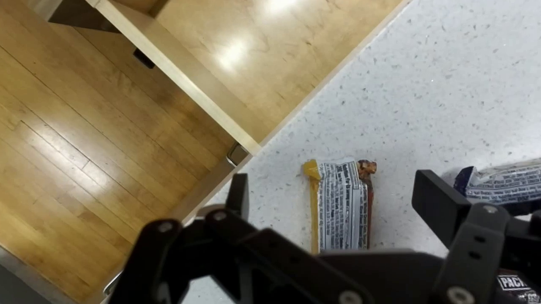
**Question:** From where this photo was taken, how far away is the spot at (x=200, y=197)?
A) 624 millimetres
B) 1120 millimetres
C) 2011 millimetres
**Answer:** A

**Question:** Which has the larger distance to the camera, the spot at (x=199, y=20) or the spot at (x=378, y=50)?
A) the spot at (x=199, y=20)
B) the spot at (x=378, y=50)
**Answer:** A

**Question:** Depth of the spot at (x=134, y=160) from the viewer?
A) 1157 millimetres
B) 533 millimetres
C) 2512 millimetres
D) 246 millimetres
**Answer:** A

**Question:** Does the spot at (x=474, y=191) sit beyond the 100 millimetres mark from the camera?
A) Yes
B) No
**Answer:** A

